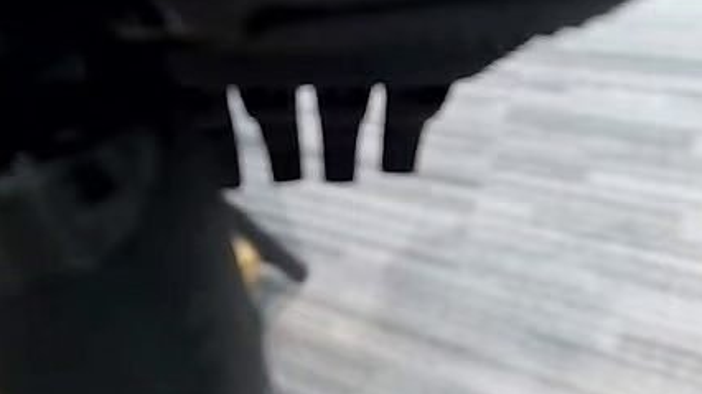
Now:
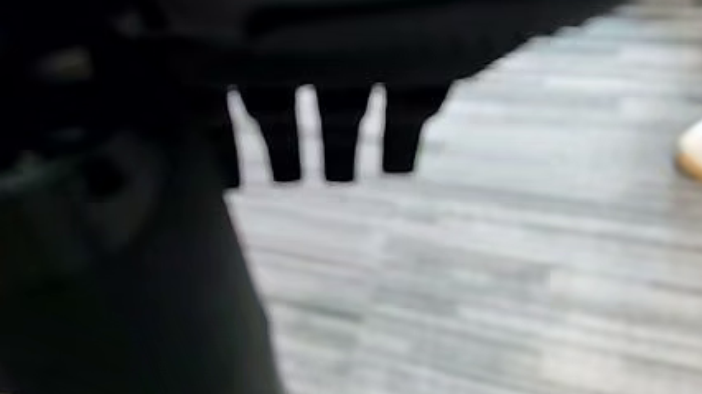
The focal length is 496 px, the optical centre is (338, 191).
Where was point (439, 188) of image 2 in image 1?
[566, 58]
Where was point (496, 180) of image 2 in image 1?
[633, 48]
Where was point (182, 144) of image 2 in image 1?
on the gripper
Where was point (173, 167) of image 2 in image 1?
on the gripper
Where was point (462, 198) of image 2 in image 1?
[593, 67]
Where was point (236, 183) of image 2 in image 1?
on the gripper
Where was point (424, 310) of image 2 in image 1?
[548, 176]
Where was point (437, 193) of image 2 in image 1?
[565, 63]
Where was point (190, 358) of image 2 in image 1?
on the gripper
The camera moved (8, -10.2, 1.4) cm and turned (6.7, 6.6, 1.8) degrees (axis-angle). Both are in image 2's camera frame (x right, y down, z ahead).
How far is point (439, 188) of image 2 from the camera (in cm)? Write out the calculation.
In image 1: (566, 58)
Lens distortion: small
Without the rotation = (566, 58) rotated by (-6.7, -6.6, -1.8) degrees = (492, 117)
Parallax in y = 117 - 188 = -71 px
Pixels from centre = 117 - 191 = -74 px
Depth = (focal length × move down - pixels from centre × move ahead) / parallax = (496 × (-10.2) - (-74) × 1.4) / (-71) = (-5059.2 - (-103.6)) / (-71) = -4955.6 / (-71) = 69.8 cm
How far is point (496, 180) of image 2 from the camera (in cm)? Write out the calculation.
In image 1: (633, 48)
Lens distortion: small
Without the rotation = (633, 48) rotated by (-6.7, -6.6, -1.8) degrees = (551, 108)
Parallax in y = 108 - 180 = -72 px
Pixels from centre = 108 - 191 = -83 px
Depth = (focal length × move down - pixels from centre × move ahead) / parallax = (496 × (-10.2) - (-83) × 1.4) / (-72) = (-5059.2 - (-116.2)) / (-72) = -4943 / (-72) = 68.7 cm
